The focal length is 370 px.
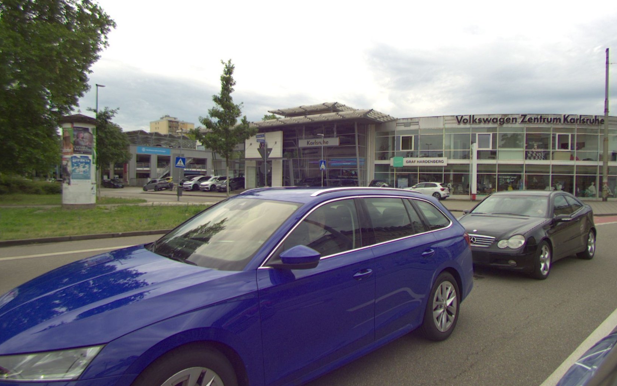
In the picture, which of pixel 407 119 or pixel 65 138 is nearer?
pixel 65 138

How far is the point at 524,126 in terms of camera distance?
33.0 metres

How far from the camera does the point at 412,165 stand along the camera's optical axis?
36.2 m

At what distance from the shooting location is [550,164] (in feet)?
109

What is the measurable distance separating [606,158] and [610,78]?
251 inches

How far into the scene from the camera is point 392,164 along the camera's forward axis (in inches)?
1458

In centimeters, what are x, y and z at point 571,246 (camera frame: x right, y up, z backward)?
(570, -110, -831)

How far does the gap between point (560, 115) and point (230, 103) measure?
29.9m

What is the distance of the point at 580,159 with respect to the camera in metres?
32.7

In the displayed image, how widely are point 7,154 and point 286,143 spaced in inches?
1031

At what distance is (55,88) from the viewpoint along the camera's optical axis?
749 inches

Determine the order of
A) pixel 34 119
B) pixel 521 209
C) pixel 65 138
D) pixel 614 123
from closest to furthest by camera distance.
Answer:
pixel 521 209 < pixel 65 138 < pixel 34 119 < pixel 614 123

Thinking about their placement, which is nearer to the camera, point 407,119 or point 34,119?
point 34,119

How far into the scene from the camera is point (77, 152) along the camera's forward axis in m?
16.1

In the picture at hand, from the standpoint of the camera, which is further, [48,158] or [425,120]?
[425,120]

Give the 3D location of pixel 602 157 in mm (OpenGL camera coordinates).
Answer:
(25392, 2970, -33030)

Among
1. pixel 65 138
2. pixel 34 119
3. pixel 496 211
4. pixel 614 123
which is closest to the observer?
pixel 496 211

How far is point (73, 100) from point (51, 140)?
3.15 m

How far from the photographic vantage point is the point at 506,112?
107 feet

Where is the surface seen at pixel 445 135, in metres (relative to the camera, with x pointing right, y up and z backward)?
(12.35, 4.97, -33.78)

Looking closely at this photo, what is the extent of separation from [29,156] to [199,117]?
39.6 ft

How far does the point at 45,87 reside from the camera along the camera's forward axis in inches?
751

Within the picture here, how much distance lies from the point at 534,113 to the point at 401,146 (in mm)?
12363
